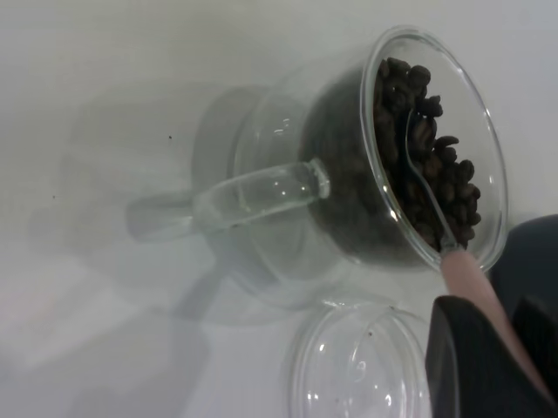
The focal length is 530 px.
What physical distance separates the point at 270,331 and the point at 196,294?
1.52 inches

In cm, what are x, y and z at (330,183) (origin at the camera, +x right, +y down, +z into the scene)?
(1.4, -1.0, 16.7)

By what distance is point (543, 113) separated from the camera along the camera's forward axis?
1.591 ft

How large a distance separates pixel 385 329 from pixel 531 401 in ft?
0.614

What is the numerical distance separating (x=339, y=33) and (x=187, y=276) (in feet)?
0.579

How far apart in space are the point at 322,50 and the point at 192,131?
0.107m

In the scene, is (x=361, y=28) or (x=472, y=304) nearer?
(x=472, y=304)

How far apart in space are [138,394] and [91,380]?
0.017 meters

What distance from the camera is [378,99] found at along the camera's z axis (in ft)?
0.603

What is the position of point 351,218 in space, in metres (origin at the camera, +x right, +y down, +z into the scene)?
(0.021, 0.001, 0.170)

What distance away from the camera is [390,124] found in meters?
0.181

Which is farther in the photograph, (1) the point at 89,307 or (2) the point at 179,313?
(2) the point at 179,313

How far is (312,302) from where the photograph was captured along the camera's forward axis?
0.791 ft

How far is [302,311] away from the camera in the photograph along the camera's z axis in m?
0.236

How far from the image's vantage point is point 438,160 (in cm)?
19.7

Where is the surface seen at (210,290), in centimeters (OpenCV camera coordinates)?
(-2.9, 2.9, 20.7)

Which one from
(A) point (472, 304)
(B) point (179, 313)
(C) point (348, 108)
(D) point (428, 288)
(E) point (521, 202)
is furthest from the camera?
(E) point (521, 202)

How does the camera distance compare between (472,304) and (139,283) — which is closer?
(472,304)

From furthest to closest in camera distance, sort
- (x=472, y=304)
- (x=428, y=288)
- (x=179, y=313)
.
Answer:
(x=428, y=288) > (x=179, y=313) > (x=472, y=304)

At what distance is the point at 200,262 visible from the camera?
206 millimetres

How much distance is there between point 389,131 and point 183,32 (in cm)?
10.5

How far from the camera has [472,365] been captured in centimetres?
9.6

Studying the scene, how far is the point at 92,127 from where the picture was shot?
19.0cm
